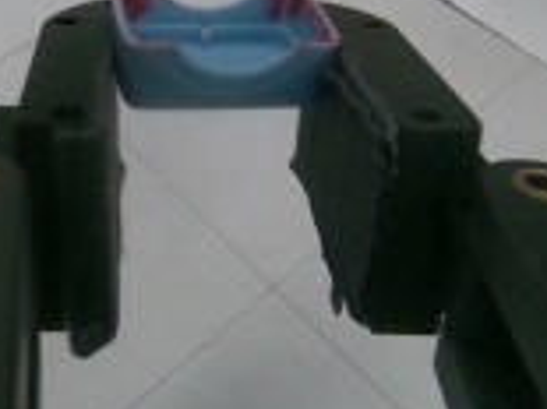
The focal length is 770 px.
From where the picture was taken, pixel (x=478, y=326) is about 8.5cm away.
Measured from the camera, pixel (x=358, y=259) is 9.5cm away.
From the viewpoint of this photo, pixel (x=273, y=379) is 15.3cm away.
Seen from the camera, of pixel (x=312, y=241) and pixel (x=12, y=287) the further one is pixel (x=312, y=241).
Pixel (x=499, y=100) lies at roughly 19.9cm from the camera.
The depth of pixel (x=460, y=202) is 9.1cm.
